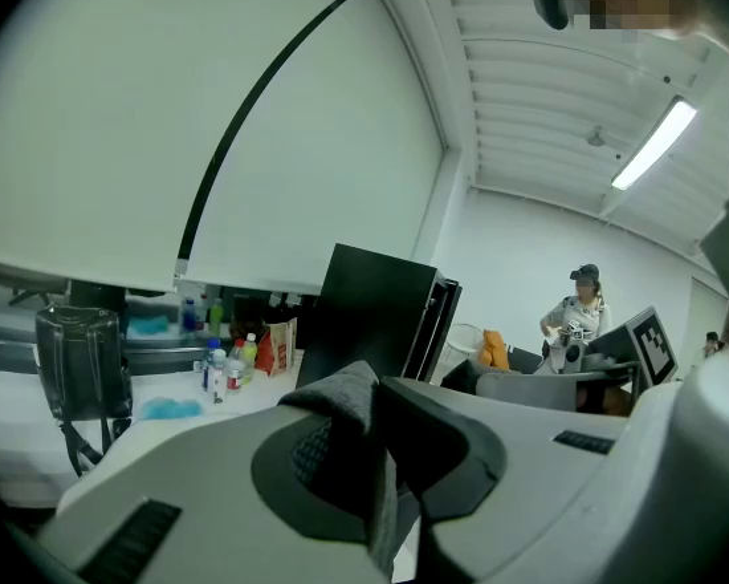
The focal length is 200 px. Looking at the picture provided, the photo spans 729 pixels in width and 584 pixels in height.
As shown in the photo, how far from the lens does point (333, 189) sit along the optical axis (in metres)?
0.864

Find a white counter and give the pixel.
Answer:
(19, 437)

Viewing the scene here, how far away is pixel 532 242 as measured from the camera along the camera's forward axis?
214.3 centimetres

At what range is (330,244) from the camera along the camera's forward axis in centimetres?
98.4

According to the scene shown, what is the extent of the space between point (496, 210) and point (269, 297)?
297.2 cm

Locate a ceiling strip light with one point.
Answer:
(654,145)

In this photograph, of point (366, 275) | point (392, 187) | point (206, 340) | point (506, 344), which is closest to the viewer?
point (366, 275)

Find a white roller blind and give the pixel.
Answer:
[151, 98]

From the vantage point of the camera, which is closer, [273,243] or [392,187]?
[273,243]

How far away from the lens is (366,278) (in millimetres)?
590

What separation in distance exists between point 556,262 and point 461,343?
67.06 inches

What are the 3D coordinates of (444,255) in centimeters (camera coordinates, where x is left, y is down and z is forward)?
(-95.0, -42.9, 223.7)

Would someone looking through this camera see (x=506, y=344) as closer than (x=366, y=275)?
No

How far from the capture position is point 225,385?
592 mm

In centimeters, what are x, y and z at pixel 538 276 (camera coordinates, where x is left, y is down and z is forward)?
(-228.9, -17.3, 210.2)

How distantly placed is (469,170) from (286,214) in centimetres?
257.1

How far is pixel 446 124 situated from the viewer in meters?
1.467

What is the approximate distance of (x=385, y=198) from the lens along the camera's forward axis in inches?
48.40

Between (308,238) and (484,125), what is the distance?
2281mm

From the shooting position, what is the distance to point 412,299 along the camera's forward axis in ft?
1.706
